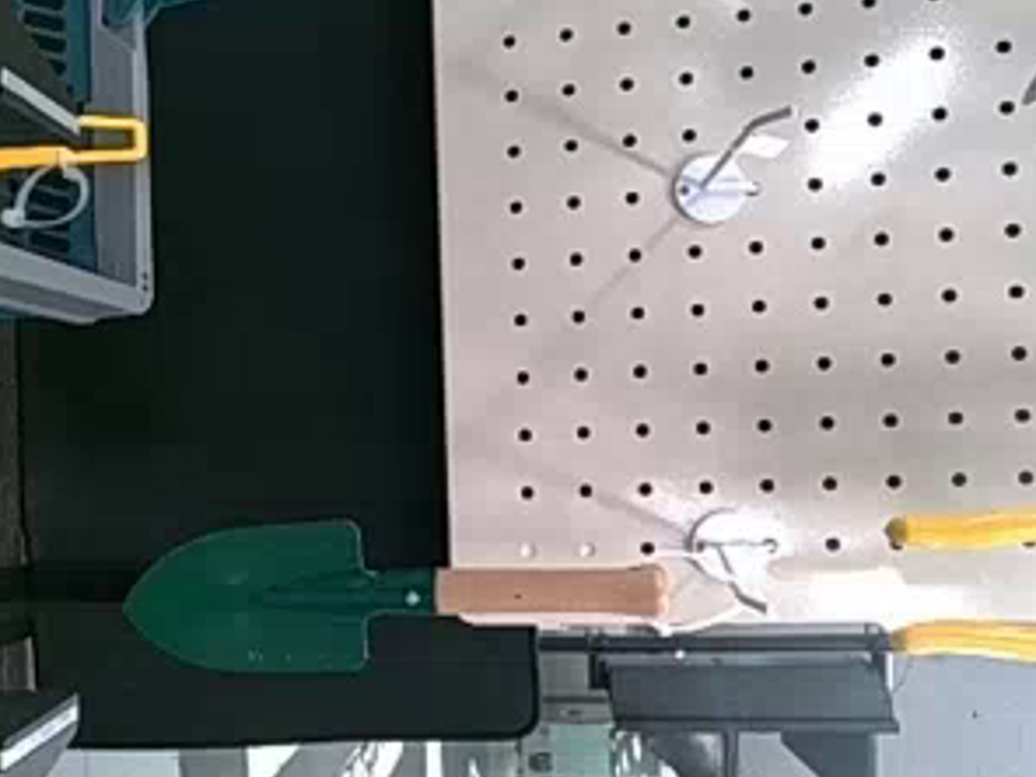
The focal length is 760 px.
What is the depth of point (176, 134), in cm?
43.6
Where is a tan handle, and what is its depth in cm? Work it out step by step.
Location: (628, 593)
Endpoints: (439, 591), (666, 591)
Size in the image = 666 - 439 = 227 px
Real size ≈ 8.7 cm
Distance = focal length × real size / size in the image = 760 × 8.7 / 227 = 29.1 cm
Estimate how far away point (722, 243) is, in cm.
37.1
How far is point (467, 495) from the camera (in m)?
0.384
